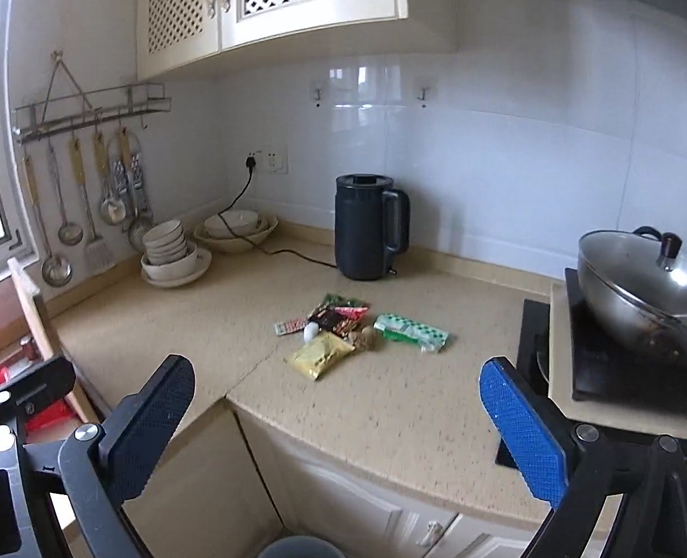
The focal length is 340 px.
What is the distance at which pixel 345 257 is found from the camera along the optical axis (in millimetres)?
804

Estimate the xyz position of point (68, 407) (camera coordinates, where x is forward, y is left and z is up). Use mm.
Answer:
(452, 515, -251)

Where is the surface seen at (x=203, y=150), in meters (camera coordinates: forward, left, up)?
(0.983, 0.455, 0.413)

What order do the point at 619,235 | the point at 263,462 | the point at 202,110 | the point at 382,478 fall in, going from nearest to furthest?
the point at 382,478
the point at 619,235
the point at 263,462
the point at 202,110

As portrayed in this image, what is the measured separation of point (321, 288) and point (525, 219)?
1.686 feet

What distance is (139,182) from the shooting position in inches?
31.97

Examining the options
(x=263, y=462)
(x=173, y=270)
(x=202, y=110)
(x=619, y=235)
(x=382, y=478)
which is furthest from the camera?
(x=202, y=110)

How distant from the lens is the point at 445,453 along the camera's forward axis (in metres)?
0.406

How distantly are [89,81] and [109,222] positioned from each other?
0.393m

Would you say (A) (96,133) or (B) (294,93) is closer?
(A) (96,133)

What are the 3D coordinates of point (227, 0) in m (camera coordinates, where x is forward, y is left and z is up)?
(0.476, 0.229, 0.548)

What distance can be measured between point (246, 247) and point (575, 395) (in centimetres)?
87.4

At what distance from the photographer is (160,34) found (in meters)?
0.593

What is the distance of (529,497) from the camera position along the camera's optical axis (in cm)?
32.0

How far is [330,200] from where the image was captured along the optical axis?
0.957m

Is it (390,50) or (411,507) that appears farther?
(390,50)

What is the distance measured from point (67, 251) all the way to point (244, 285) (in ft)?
1.631

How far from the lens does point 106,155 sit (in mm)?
697

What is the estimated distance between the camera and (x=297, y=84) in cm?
83.8

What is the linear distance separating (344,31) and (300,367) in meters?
0.589

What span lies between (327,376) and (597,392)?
0.415 metres

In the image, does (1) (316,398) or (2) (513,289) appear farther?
(2) (513,289)

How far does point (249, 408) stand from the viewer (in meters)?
0.487
